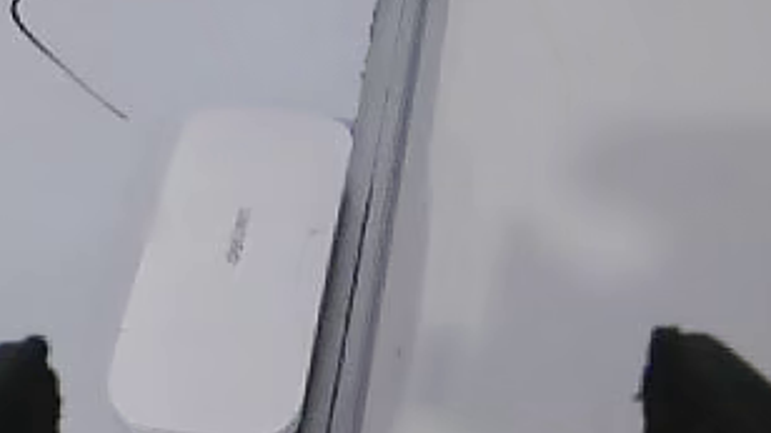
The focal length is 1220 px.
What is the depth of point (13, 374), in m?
0.107
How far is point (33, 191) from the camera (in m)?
0.456
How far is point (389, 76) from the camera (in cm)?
49.0
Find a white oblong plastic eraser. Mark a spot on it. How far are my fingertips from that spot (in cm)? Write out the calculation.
Where the fingertips would meet: pixel (347, 415), depth ≈ 12.1 cm
White oblong plastic eraser: pixel (221, 314), depth ≈ 38.8 cm
Forward = object depth - fingertip depth = 38.8 - 12.1 = 26.7 cm
Right of the fingertips ≈ -4.2 cm
Down from the fingertips ≈ 2.4 cm
Straight-line distance = √(forward² + right² + down²) = √(26.7² + (-4.2)² + 2.4²) = 27.1 cm
